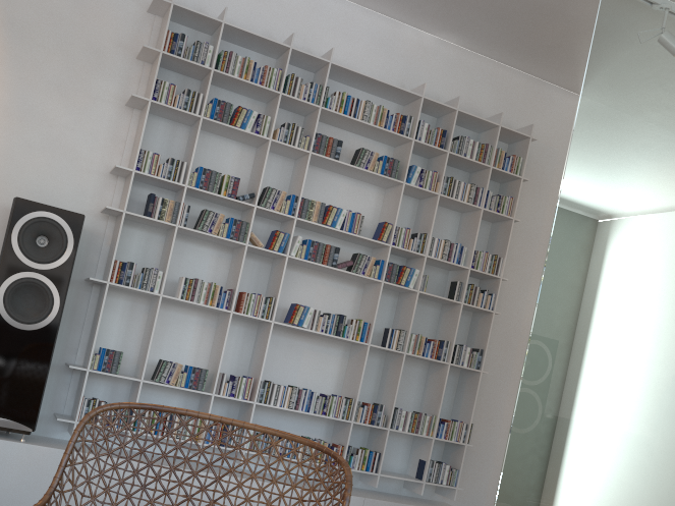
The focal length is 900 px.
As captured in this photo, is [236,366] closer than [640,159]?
No

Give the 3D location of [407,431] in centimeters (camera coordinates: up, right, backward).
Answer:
(-92, 36, -458)

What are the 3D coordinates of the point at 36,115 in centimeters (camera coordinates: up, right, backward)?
(61, -135, -425)

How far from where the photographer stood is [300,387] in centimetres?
461

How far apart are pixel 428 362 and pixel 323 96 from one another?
4.96 feet

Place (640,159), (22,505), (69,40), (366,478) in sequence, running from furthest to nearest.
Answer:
(366,478) → (69,40) → (22,505) → (640,159)

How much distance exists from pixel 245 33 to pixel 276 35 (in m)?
0.30

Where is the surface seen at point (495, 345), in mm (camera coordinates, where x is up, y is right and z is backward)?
(-521, 892, -5028)

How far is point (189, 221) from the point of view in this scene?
4464mm

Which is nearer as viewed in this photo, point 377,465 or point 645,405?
point 645,405

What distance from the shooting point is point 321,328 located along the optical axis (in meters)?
4.45

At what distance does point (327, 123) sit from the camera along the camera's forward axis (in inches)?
186

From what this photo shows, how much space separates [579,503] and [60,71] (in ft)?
10.4

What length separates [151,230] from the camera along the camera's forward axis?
14.4 feet

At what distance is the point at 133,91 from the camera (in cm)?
441

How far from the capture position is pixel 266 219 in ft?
15.1

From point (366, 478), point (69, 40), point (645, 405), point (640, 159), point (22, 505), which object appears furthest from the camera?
point (366, 478)

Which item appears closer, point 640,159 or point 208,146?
point 640,159

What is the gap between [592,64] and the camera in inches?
104

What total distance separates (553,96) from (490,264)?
1.14 meters

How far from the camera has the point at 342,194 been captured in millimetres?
4753

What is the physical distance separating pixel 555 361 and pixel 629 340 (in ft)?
0.98

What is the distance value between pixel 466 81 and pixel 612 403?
320cm
